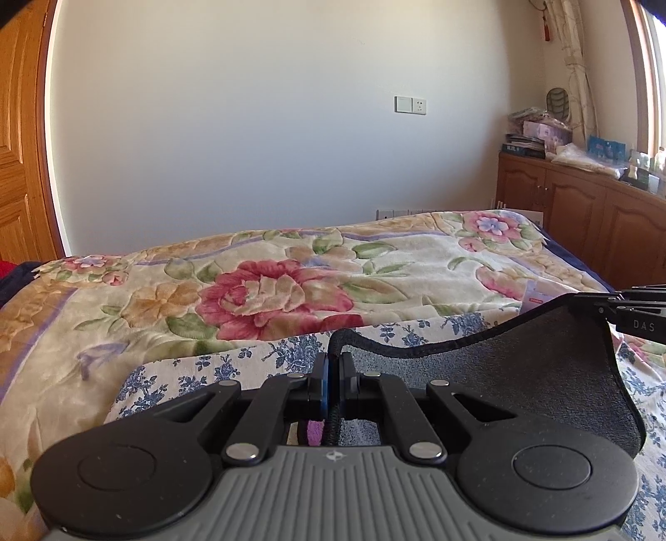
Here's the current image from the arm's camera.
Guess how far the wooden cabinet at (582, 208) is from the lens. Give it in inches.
38.8 in.
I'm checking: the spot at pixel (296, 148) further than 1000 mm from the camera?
Yes.
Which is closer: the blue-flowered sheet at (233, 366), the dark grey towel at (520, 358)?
The dark grey towel.
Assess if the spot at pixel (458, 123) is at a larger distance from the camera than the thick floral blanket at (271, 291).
Yes.
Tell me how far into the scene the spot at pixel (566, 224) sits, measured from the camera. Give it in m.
1.100 m.
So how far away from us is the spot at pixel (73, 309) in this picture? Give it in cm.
41.4 cm.
